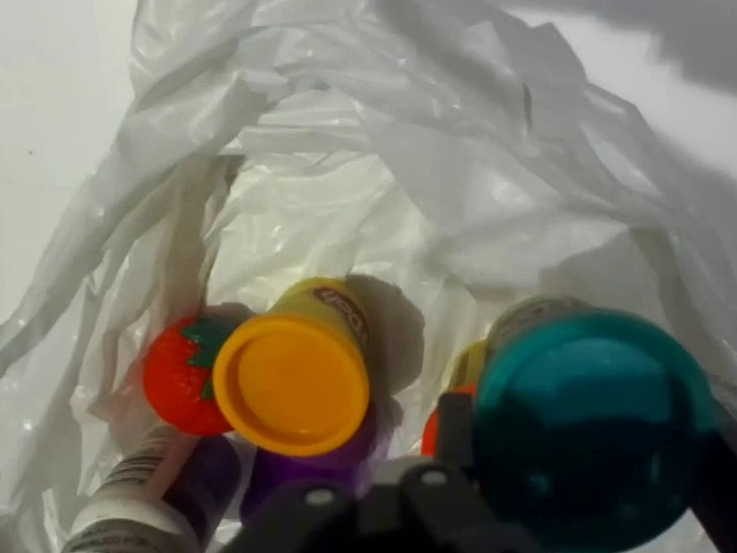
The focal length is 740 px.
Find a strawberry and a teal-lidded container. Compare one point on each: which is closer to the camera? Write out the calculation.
Strawberry: pixel (182, 382), depth ~ 26.4 cm
Teal-lidded container: pixel (593, 413), depth ~ 15.0 cm
Depths: 15.0 < 26.4
Closer to the camera: teal-lidded container
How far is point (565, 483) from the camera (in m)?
0.154
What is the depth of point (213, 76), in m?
0.212
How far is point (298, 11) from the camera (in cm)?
19.3
